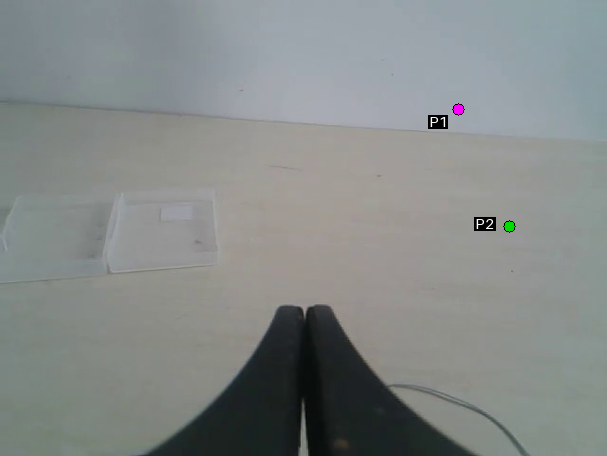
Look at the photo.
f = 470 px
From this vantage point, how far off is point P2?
48.7 cm
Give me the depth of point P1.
66.0 cm
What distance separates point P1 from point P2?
23.4 cm
